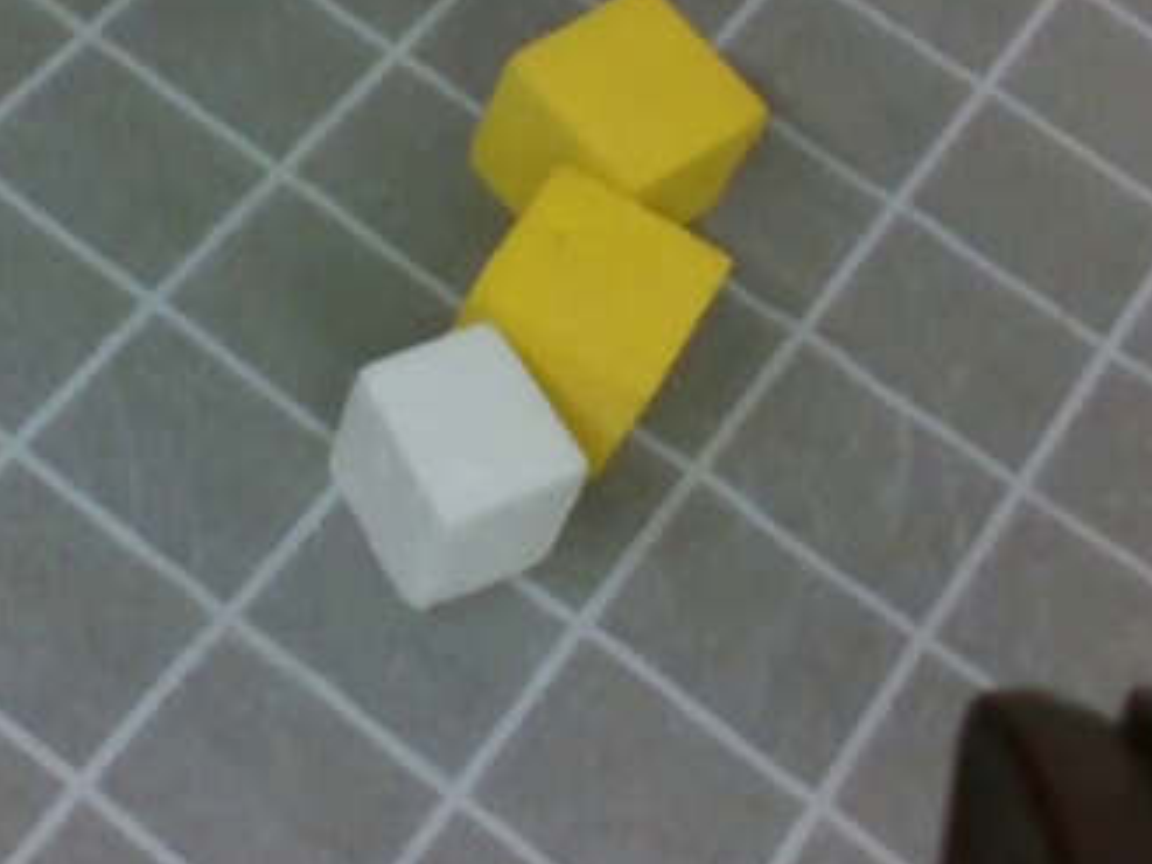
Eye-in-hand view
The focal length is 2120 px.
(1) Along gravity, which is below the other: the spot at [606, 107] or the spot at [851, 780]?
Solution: The spot at [851, 780] is lower.
